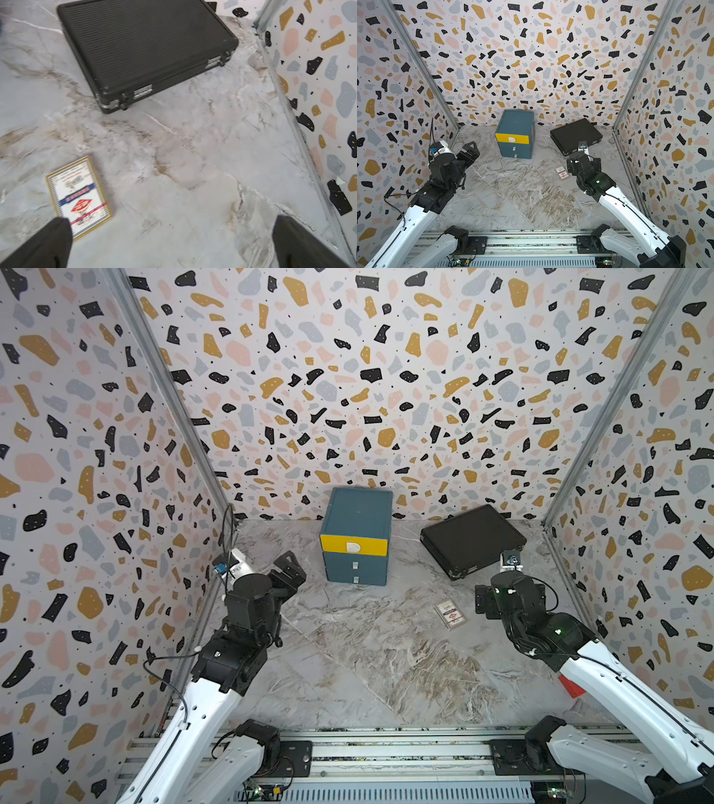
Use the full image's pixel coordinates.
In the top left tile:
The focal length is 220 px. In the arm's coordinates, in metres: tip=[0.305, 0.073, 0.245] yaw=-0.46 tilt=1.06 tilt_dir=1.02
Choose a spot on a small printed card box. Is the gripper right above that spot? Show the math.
Small printed card box: at (79, 196)
Spot straight below the gripper: (146, 248)
Gap right in the image ~ -0.095 m
Gap up in the image ~ 0.054 m
Image right, in the arm's axes = (cos(yaw), sin(yaw)) = (cos(-0.46), sin(-0.46)) = (0.896, -0.444)
Image up, in the arm's axes = (-sin(yaw), cos(yaw)) = (0.444, 0.896)
Move = gap right * image right + gap up * image up = -0.095 * (0.896, -0.444) + 0.054 * (0.444, 0.896) = (-0.061, 0.091) m
Target = tip + move = (0.305, 0.073) + (-0.061, 0.091) = (0.244, 0.164) m
Distance to move = sqrt((-0.061)**2 + 0.091**2) = 0.110 m
Lined up (within 0.02 m)? 0.110 >= 0.02, so no
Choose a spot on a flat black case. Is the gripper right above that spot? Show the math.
Flat black case: at (147, 44)
Spot straight below the gripper: (146, 248)
Gap right in the image ~ -0.024 m
Gap up in the image ~ 0.284 m
Image right, in the arm's axes = (cos(yaw), sin(yaw)) = (cos(-0.46), sin(-0.46)) = (0.896, -0.444)
Image up, in the arm's axes = (-sin(yaw), cos(yaw)) = (0.444, 0.896)
Move = gap right * image right + gap up * image up = -0.024 * (0.896, -0.444) + 0.284 * (0.444, 0.896) = (0.105, 0.265) m
Target = tip + move = (0.305, 0.073) + (0.105, 0.265) = (0.410, 0.338) m
Distance to move = sqrt(0.105**2 + 0.265**2) = 0.285 m
Lined up (within 0.02 m)? 0.285 >= 0.02, so no
